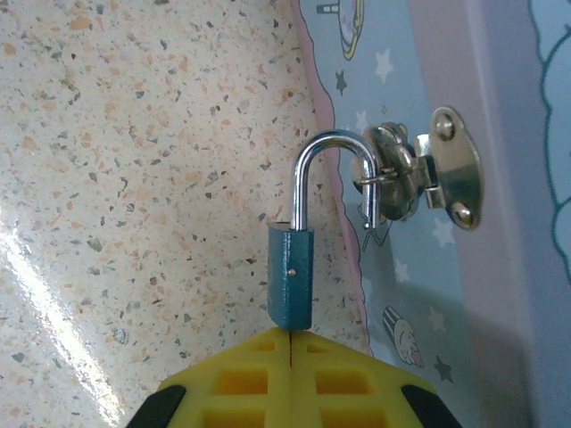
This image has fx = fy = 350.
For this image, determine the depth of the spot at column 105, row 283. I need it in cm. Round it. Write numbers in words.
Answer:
Eleven centimetres
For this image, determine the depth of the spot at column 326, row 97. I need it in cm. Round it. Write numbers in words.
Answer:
Eleven centimetres
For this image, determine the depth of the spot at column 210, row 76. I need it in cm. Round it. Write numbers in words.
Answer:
Eleven centimetres
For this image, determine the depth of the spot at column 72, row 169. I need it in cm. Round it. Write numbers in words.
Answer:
Ten centimetres
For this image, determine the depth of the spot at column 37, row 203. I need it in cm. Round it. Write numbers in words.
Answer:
Ten centimetres
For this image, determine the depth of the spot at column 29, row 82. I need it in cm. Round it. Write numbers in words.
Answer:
Ten centimetres
